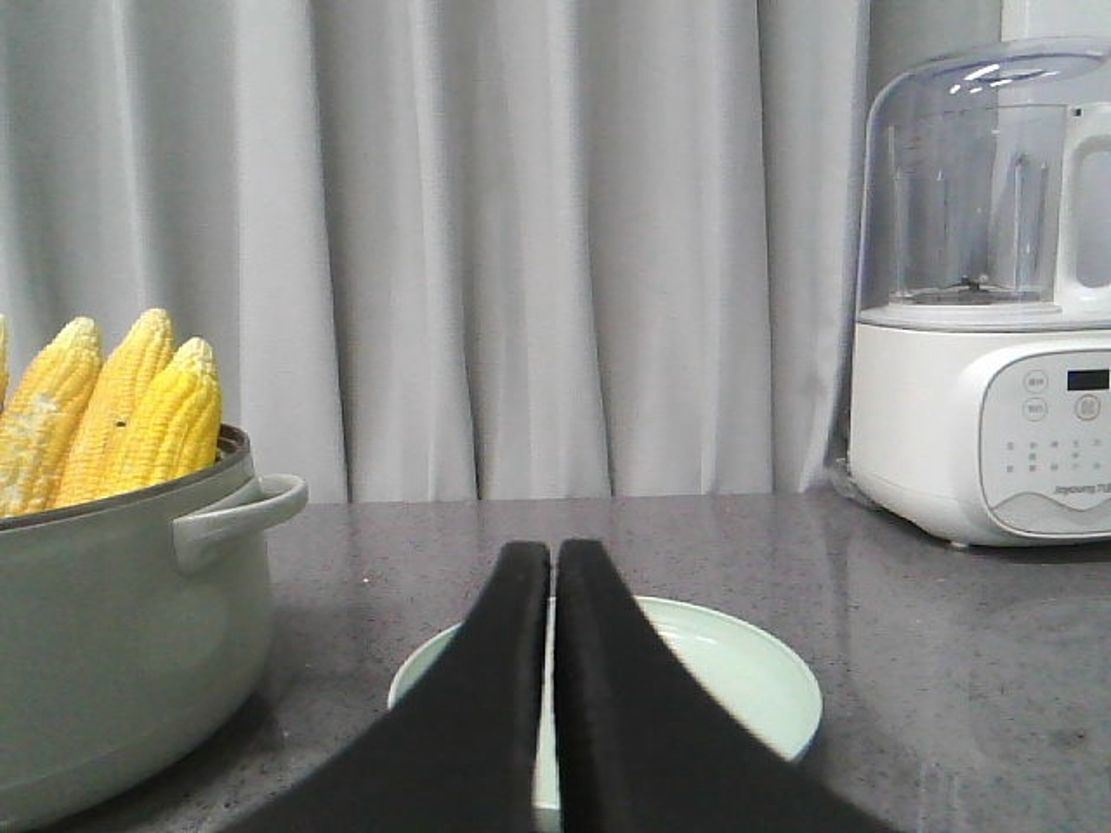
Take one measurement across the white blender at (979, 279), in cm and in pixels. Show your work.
Physical size ≈ 36.0 cm
Endpoints: (979, 49), (979, 544)
Size in pixels = 544 - 49 = 495 px
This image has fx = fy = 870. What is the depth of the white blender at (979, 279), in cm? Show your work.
Depth = focal length * physical size / size in pixels = 870 * 36.0 / 495 = 63.3 cm
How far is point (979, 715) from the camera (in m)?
0.424
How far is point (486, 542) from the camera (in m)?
0.709
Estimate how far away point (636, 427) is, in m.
0.830
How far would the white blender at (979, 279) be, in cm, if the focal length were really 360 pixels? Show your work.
Depth = focal length * physical size / size in pixels = 360 * 36.0 / 495 = 26.2 cm
